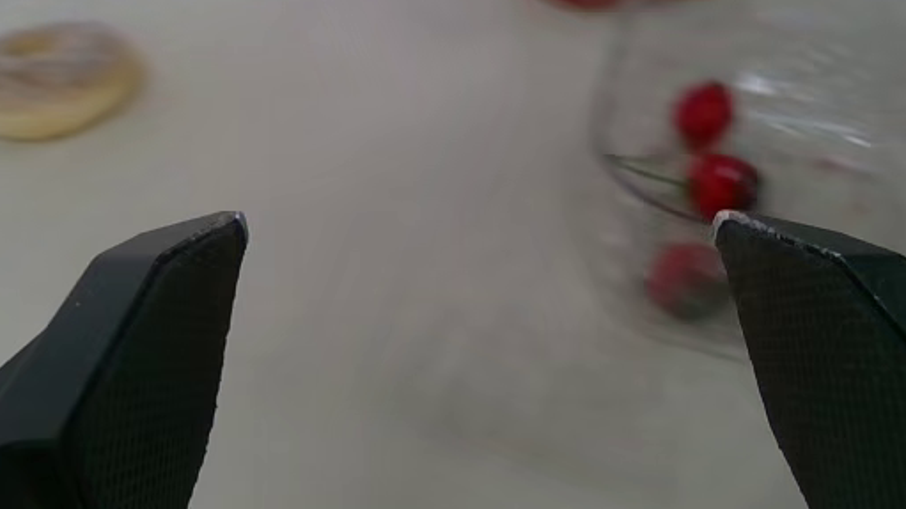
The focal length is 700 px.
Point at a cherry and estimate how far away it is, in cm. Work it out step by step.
Position in the image: (706, 112)
Edges: (681, 136), (727, 89)
Size in the image = √((727 − 681)² + (136 − 89)²) = 66 px
Actual size ≈ 2.9 cm
Distance from the camera = focal length × actual size / size in the image = 700 × 2.9 / 66 = 30.8 cm
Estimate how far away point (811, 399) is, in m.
0.08
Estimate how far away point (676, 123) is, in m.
0.32
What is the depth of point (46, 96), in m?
0.35
